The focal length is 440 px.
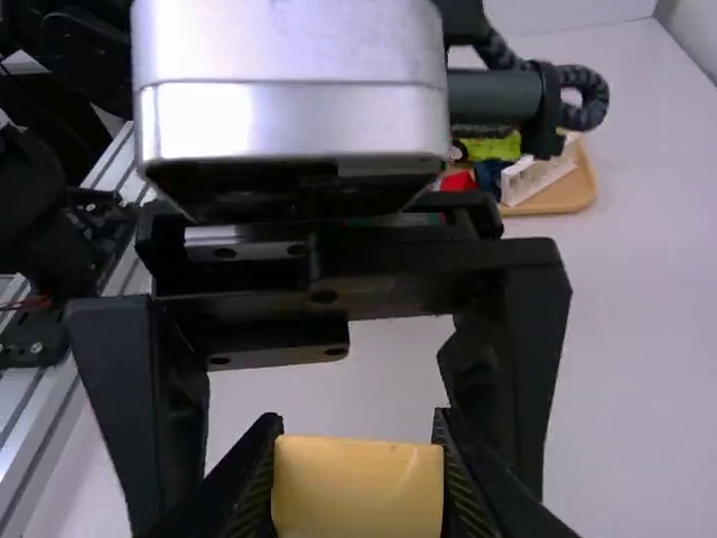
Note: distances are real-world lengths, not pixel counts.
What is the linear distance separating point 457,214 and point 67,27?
0.15 metres

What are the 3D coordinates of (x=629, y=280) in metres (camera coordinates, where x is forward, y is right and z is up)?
(0.378, 0.233, -0.006)

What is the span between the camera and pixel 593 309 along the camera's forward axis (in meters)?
0.37

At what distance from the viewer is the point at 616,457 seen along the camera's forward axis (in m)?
0.29

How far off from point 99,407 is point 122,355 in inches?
0.47

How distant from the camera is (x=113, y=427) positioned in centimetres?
9.4

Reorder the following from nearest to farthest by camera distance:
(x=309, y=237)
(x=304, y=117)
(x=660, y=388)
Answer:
(x=304, y=117)
(x=309, y=237)
(x=660, y=388)

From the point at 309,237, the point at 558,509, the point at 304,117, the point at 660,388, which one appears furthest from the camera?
the point at 660,388

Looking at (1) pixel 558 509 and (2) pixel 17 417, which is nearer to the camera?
(1) pixel 558 509

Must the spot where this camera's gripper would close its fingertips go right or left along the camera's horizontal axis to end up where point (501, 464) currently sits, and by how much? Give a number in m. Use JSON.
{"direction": "right", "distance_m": 0.021}

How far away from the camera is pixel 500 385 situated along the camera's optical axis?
11.4cm

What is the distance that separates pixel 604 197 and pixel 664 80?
247 millimetres

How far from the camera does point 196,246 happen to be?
0.11m

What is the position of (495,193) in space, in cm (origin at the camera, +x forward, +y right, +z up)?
(45.3, 14.0, 8.4)

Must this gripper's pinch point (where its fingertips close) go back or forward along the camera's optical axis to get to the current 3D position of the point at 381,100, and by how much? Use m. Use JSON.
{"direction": "back", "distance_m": 0.031}

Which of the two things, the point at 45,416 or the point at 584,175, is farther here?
the point at 584,175

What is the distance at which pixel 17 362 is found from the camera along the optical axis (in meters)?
0.37

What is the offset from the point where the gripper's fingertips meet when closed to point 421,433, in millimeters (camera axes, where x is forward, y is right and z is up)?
(230, 45, -83)

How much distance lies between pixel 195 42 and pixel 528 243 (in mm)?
93

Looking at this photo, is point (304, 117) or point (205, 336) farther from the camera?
point (205, 336)

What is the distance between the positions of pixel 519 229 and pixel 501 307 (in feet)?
1.13

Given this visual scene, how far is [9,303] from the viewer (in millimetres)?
411

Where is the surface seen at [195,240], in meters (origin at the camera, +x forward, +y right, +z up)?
(0.107, -0.040, 0.008)

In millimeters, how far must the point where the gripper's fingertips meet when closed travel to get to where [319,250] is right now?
45

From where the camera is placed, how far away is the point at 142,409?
9.5cm

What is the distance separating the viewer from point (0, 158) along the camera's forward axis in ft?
1.04

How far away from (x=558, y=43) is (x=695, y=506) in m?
0.63
